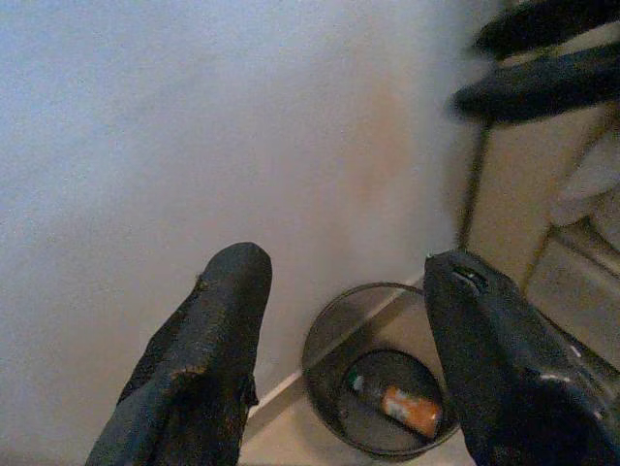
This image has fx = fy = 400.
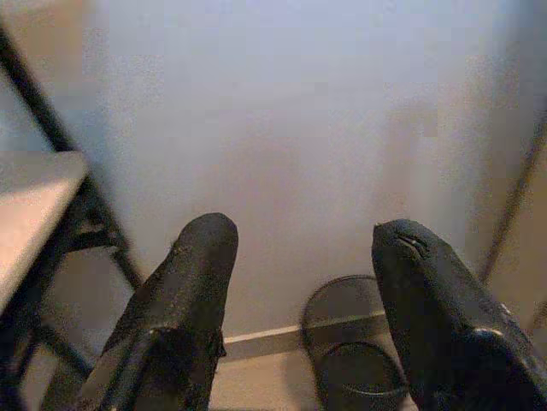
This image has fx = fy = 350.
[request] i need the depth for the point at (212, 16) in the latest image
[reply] 420 mm
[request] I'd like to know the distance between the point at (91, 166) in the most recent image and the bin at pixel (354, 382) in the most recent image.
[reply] 705 mm
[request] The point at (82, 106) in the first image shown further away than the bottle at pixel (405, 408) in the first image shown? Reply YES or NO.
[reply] NO
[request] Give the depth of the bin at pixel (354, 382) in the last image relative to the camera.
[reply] 794 mm
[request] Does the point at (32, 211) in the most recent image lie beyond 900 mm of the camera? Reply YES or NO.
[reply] NO
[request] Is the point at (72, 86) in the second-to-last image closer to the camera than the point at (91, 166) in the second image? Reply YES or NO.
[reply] YES
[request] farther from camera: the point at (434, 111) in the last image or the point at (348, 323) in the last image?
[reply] the point at (348, 323) in the last image
